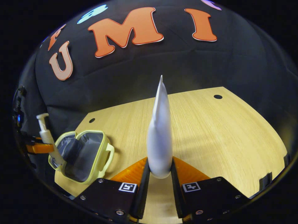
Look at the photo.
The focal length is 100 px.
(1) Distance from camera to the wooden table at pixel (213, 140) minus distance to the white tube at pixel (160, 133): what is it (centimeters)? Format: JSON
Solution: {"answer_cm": 18.9}
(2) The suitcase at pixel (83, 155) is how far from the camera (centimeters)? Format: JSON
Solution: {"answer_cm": 33.9}
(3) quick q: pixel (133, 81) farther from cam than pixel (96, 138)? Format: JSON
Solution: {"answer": true}
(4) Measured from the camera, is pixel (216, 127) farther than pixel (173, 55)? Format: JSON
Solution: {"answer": false}
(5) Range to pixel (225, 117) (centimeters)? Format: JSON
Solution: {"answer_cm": 34.8}
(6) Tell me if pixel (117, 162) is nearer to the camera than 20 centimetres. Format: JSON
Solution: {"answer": false}
